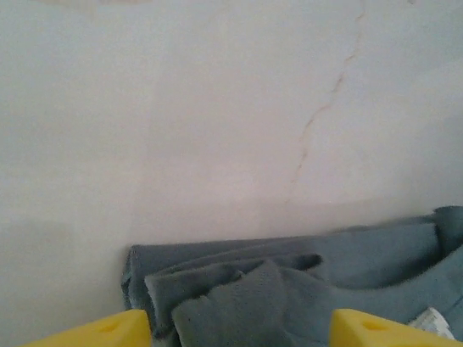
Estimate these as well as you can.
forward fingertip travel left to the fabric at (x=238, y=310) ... 0.010 m
